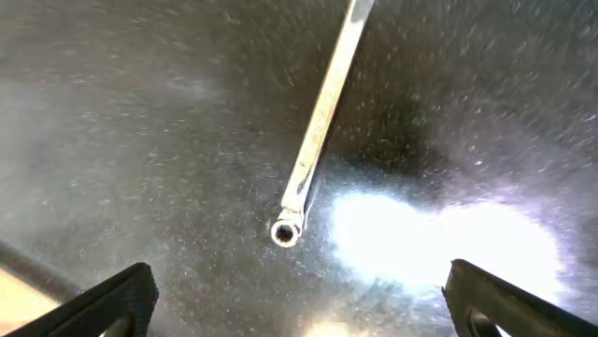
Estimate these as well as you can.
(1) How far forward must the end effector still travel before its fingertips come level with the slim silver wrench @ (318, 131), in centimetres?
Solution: 10.2 cm
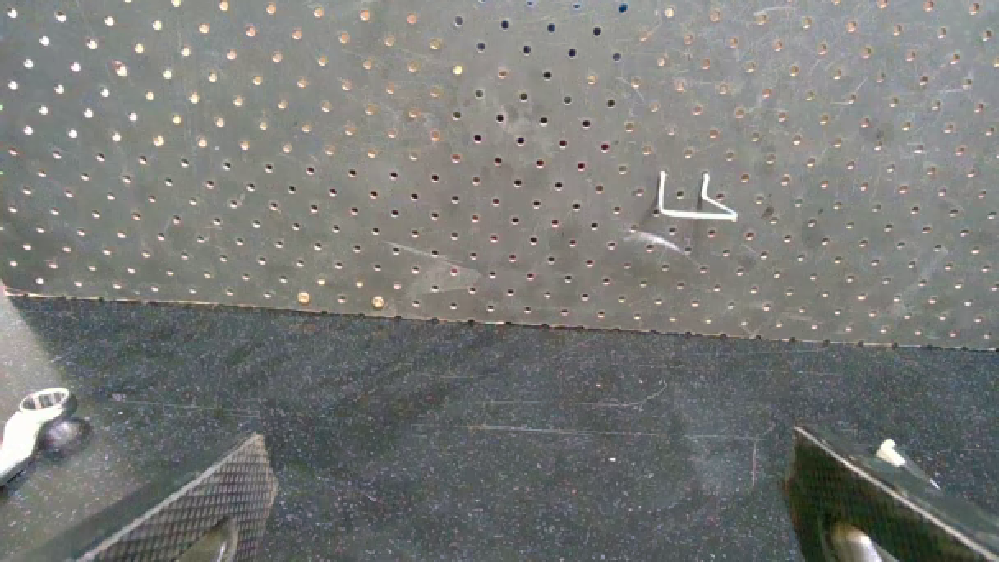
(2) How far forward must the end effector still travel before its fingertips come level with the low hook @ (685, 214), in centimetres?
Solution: 25.4 cm
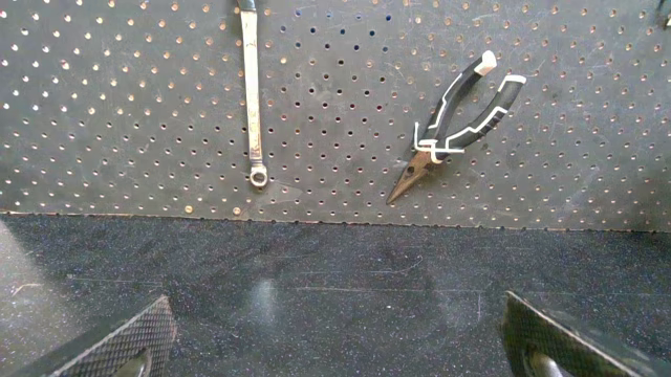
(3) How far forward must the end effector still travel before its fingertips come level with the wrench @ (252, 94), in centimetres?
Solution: 24.3 cm
